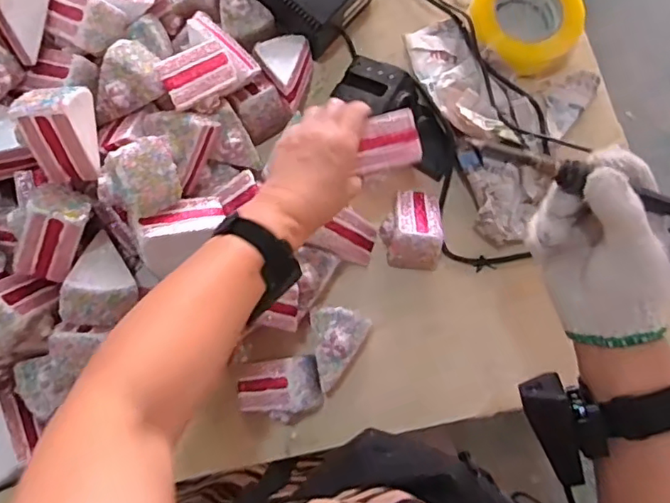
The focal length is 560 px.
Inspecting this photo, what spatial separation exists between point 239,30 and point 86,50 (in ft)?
0.609

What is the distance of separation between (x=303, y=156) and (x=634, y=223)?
0.247m

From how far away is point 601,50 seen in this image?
1.483 meters

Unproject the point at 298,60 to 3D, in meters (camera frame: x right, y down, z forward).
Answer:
(-0.042, -0.222, 0.627)

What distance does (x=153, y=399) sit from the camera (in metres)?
0.327

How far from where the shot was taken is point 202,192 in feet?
1.999

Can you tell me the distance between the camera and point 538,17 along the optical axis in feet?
2.291

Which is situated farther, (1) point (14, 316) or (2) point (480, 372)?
(2) point (480, 372)

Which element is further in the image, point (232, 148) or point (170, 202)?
point (232, 148)

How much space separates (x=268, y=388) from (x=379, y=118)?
29.6 centimetres

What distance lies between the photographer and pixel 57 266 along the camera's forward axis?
1.727 feet

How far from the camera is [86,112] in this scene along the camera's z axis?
499 millimetres

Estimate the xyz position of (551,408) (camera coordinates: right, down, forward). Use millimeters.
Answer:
(145, 104, 404)

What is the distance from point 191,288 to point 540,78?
510 mm

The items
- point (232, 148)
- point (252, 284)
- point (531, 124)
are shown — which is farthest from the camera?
point (531, 124)

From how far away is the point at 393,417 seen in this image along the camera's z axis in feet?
2.149

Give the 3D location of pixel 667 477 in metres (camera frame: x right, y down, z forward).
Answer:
(0.214, 0.144, 0.397)

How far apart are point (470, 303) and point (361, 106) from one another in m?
0.271

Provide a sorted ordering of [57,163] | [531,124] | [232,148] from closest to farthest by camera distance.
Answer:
[57,163]
[232,148]
[531,124]

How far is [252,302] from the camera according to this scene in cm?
42.5

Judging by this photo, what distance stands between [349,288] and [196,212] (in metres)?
0.213

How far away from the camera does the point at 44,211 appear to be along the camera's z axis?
48.4 centimetres
